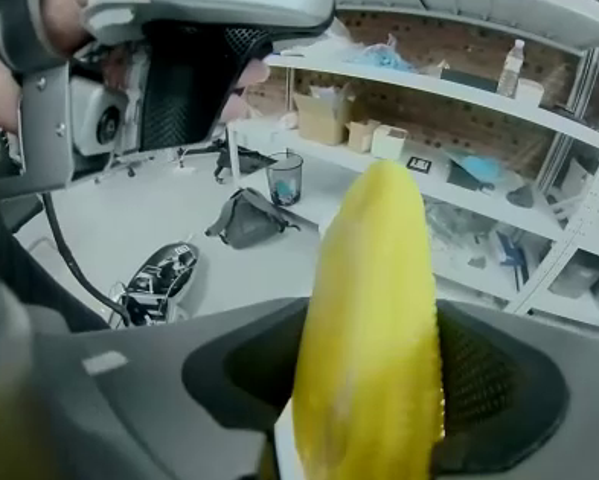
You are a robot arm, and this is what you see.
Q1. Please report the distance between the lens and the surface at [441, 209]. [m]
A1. 1.190 m

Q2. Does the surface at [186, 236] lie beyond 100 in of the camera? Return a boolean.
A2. False

